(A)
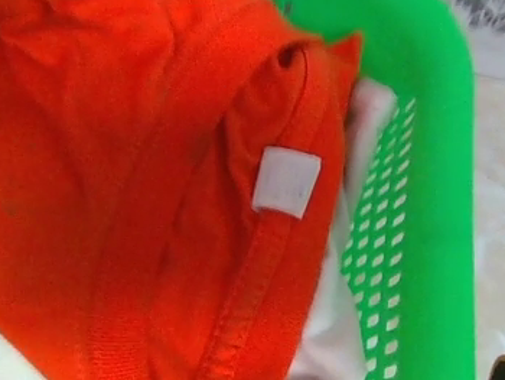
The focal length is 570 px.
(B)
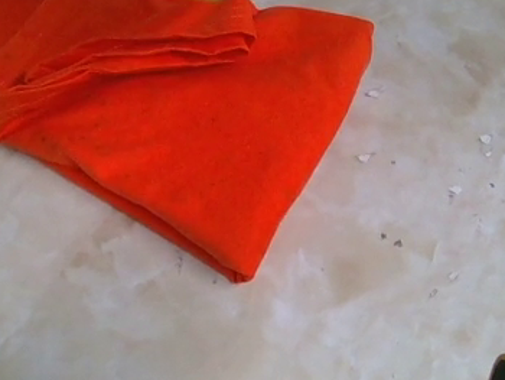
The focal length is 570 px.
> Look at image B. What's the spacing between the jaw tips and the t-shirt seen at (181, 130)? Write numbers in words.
Twenty-two centimetres.
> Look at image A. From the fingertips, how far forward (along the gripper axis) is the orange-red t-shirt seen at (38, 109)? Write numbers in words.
Eleven centimetres.
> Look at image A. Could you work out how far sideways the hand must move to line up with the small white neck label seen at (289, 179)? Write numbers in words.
Right: three centimetres.
